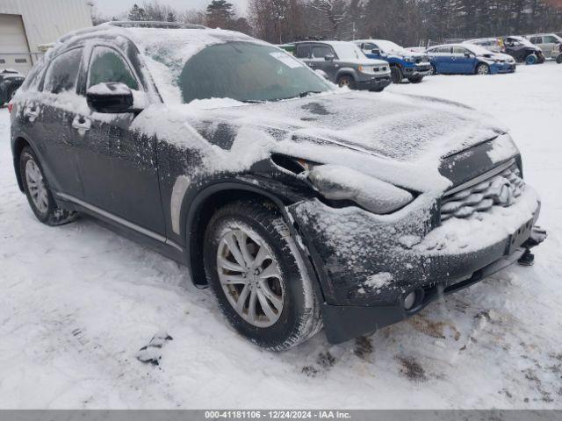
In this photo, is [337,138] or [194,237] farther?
[194,237]

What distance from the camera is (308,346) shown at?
2.50m

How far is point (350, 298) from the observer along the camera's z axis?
1.96m

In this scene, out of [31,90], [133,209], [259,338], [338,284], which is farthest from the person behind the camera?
[31,90]

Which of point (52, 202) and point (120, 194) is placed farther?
point (52, 202)

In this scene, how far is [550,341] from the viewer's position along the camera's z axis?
94.5 inches

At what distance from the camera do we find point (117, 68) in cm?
313

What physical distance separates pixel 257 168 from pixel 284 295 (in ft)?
2.15

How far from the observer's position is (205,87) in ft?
9.64

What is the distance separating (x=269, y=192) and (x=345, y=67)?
1182cm

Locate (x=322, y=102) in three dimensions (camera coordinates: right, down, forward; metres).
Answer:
(0.30, -0.78, 3.09)

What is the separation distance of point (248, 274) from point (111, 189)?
1.40 m

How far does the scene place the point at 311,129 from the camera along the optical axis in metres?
2.26

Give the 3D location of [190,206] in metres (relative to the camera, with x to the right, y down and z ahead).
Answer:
(-0.53, -0.02, 2.50)

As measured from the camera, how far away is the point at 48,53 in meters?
4.09

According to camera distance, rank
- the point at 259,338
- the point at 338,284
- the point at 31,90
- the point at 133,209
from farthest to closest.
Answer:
the point at 31,90, the point at 133,209, the point at 259,338, the point at 338,284

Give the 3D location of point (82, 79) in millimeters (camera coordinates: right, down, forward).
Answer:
(-1595, -1057, 3471)

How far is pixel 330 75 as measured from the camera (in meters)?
13.1

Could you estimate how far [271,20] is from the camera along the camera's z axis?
119ft

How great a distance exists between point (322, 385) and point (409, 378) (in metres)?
0.45

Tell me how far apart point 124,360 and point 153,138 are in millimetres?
1328

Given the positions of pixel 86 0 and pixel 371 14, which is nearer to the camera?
pixel 86 0

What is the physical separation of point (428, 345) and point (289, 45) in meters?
13.7
